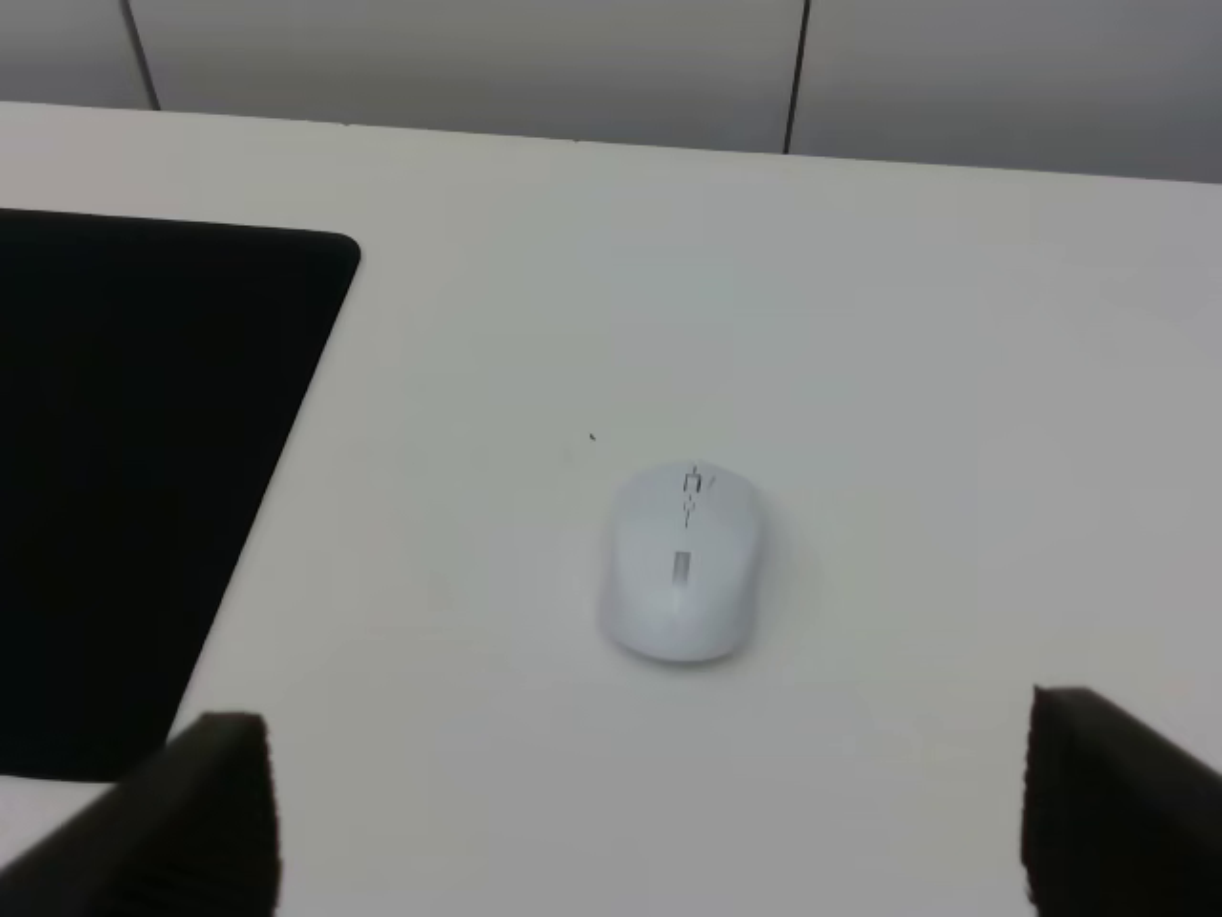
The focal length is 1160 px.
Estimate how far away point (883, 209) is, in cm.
57.1
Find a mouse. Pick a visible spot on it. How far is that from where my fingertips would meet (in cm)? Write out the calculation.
Where the fingertips would meet: pixel (639, 750), depth ≈ 12.0 cm
Mouse: pixel (684, 533), depth ≈ 41.9 cm
Ahead = object depth - fingertip depth = 41.9 - 12.0 = 29.9 cm
Right of the fingertips ≈ 2.3 cm
Down from the fingertips ≈ -0.3 cm
Total distance = √(ahead² + right² + down²) = √(29.9² + 2.3² + (-0.3)²) = 30.0 cm
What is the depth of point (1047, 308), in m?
0.53
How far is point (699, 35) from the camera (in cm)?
61.7
